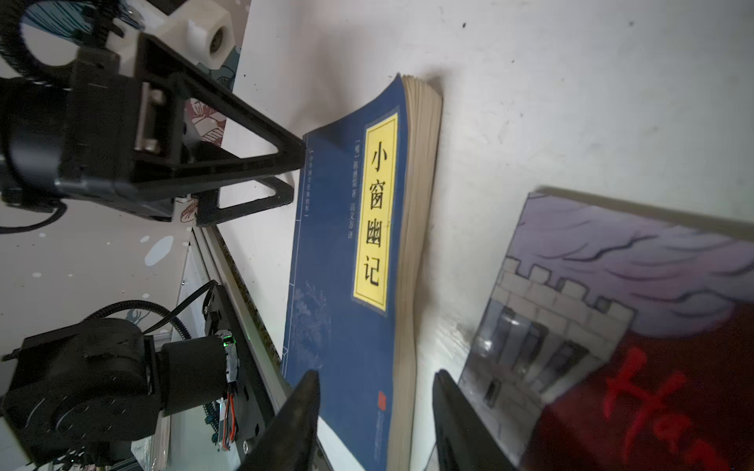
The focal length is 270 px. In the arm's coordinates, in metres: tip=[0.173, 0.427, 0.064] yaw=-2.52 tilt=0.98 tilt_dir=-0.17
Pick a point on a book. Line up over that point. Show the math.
Book: pixel (367, 172)
Going straight down, the gripper lands at: (444, 356)
Error right in the picture ≈ -0.033 m
Error up in the picture ≈ 0.090 m
Picture right, in the arm's axes = (cos(yaw), sin(yaw)) = (cos(-2.52), sin(-2.52)) = (-0.813, -0.582)
Picture up, in the arm's axes = (-sin(yaw), cos(yaw)) = (0.582, -0.813)
Move = error right × picture right + error up × picture up = -0.033 × (-0.813, -0.582) + 0.090 × (0.582, -0.813) = (0.079, -0.054) m
New position = tip + move = (0.173, 0.427) + (0.079, -0.054) = (0.252, 0.373) m
Length of the move = √(0.079² + (-0.054)²) = 0.096 m
Already lined up (within 0.02 m)? 0.096 ≥ 0.02, so no
